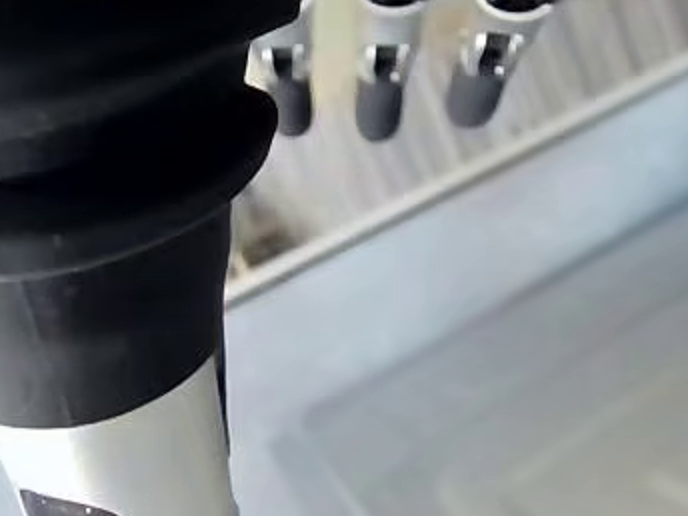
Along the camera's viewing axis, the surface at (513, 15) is 134 millimeters out.
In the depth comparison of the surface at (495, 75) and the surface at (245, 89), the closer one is the surface at (245, 89).
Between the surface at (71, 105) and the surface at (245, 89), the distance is 21 millimeters.
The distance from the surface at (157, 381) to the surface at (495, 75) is 133 millimeters.
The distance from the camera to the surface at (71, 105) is 46 millimeters.
